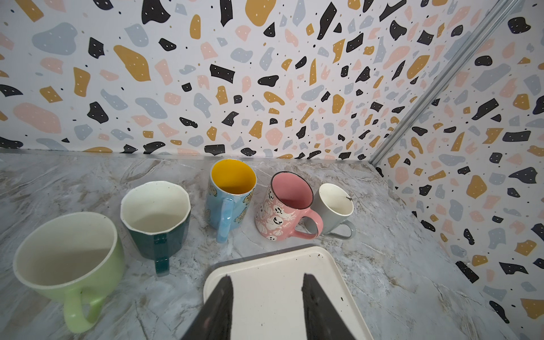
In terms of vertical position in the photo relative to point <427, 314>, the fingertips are further up.
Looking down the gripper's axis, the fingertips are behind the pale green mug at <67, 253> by 11.8 centimetres.
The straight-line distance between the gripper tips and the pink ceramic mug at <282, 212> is 24.8 centimetres.
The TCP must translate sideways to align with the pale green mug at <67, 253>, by 25.2 centimetres left.
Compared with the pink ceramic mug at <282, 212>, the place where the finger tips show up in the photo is lower.
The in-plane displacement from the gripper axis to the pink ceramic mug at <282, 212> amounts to 2.9 centimetres right and 11.5 centimetres down.
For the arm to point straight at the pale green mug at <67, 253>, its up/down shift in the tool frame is 9.9 centimetres down.
